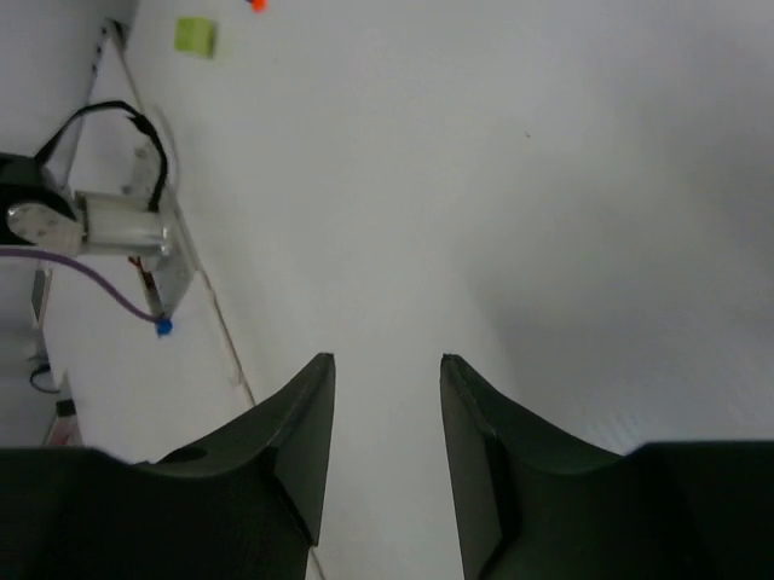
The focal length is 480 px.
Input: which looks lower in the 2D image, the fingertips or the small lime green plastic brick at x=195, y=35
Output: the fingertips
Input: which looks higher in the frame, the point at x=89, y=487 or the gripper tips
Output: the gripper tips
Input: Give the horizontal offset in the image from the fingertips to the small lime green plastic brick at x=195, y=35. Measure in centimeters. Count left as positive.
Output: 18.0
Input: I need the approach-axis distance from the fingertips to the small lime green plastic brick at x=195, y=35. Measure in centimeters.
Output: 39.1
